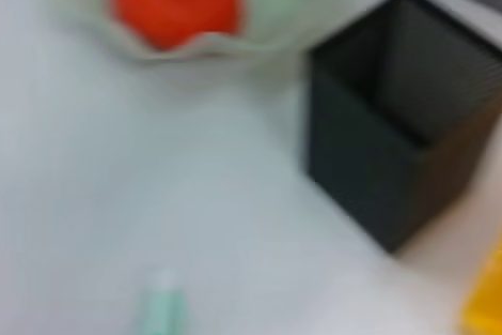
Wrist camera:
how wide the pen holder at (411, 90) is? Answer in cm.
~11.9 cm.
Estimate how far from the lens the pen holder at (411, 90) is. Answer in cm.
~35.2 cm.
